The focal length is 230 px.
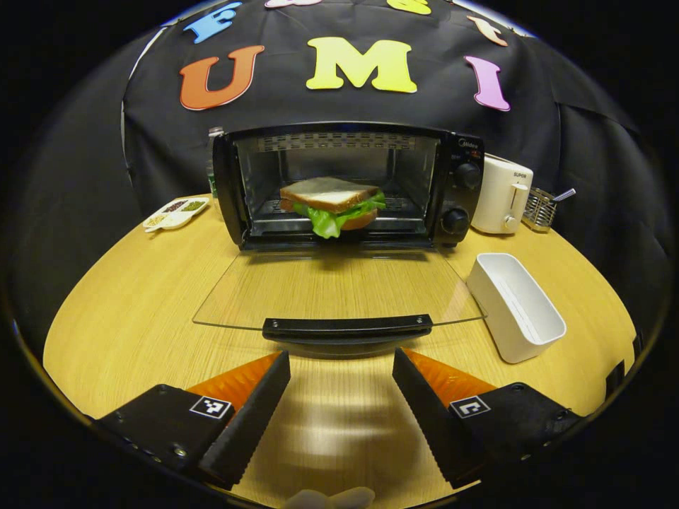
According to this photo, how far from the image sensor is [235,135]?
0.659 ft

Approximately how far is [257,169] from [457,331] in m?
0.343

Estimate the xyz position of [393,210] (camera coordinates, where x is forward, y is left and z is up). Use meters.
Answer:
(0.332, -0.083, 0.077)

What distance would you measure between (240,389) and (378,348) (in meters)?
0.122

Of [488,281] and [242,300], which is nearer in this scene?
[488,281]

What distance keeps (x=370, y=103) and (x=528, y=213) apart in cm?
52.7

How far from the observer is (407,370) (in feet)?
0.365

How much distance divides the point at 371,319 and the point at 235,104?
0.721 meters

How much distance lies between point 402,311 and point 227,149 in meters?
0.280

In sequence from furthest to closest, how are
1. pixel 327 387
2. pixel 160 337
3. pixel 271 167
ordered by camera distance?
pixel 271 167 > pixel 160 337 > pixel 327 387

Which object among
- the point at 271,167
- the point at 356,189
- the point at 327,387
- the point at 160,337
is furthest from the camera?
the point at 271,167

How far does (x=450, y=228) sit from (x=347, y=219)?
0.440ft

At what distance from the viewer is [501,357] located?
0.503 ft

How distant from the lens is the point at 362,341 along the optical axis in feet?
0.536

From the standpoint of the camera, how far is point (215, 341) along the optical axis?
18.5cm

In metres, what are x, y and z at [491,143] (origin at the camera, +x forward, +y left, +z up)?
(0.543, -0.510, 0.428)

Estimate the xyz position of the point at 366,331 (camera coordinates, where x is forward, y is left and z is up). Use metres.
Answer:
(0.159, -0.020, -0.065)

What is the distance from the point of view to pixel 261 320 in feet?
0.693

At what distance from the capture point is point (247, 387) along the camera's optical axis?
0.089 meters

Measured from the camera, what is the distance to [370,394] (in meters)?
0.144

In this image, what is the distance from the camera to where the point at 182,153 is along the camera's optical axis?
0.528 m

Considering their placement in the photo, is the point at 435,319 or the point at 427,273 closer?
the point at 435,319

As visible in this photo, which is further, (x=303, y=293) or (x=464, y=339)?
(x=303, y=293)
